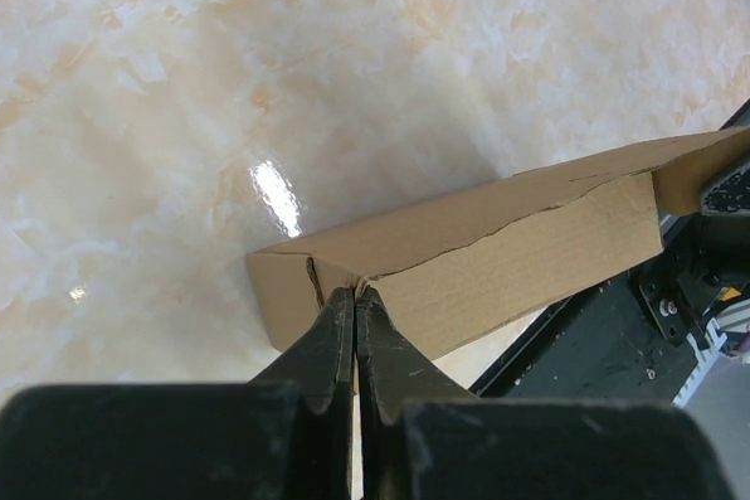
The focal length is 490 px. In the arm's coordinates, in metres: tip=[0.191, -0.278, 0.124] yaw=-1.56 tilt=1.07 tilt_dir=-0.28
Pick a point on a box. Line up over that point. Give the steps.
Box: at (461, 262)
Spot straight below the gripper: (298, 300)
Gap right in the image ~ 0.051 m
Gap up in the image ~ 0.014 m
Image right, in the arm's axes = (cos(yaw), sin(yaw)) = (cos(-1.56), sin(-1.56)) = (0.011, -1.000)
Image up, in the arm's axes = (-sin(yaw), cos(yaw)) = (1.000, 0.011)
Move = gap right * image right + gap up * image up = 0.051 * (0.011, -1.000) + 0.014 * (1.000, 0.011) = (0.015, -0.051) m
Target = tip + move = (0.191, -0.278) + (0.015, -0.051) = (0.206, -0.329) m
Distance to move = sqrt(0.015**2 + (-0.051)**2) = 0.053 m
Lined up already (within 0.02 m)? 0.053 >= 0.02, so no
